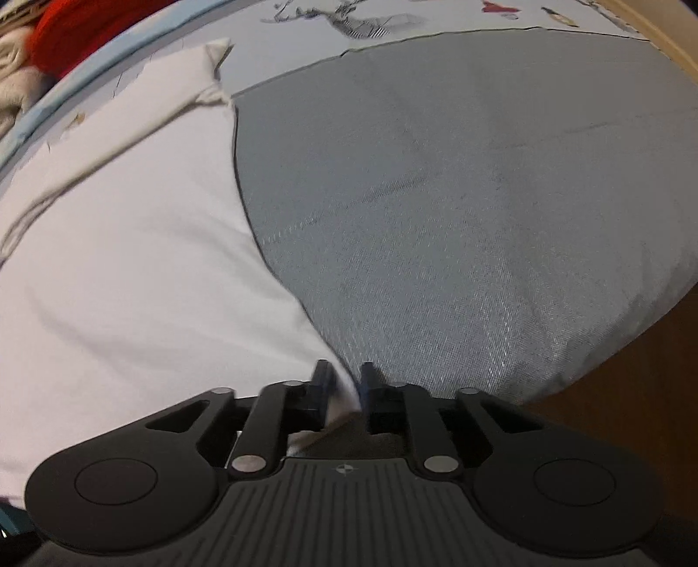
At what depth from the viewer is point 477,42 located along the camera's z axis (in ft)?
0.926

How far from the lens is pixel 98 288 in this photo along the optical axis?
8.93 inches

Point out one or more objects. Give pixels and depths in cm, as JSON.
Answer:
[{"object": "grey mat", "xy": [458, 196], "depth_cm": 21.1}]

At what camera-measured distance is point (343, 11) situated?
341mm

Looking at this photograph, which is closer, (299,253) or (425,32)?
(299,253)

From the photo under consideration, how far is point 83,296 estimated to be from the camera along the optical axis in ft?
0.745

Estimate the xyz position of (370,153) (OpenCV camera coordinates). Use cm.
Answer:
(1.9, -10.6, 23.4)

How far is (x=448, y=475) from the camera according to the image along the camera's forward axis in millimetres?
54

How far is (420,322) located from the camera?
0.186 meters

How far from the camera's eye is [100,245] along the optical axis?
9.59 inches

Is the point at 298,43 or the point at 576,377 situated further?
the point at 298,43

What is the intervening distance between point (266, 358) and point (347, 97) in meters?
0.236

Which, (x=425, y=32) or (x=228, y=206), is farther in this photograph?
(x=425, y=32)

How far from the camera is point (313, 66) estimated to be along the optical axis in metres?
0.290

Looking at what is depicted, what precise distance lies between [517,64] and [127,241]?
0.439 m

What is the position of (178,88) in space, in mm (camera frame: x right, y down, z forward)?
(-218, -265, 323)

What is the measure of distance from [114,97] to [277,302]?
1.617 ft

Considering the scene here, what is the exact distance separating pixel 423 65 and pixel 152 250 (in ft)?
1.024
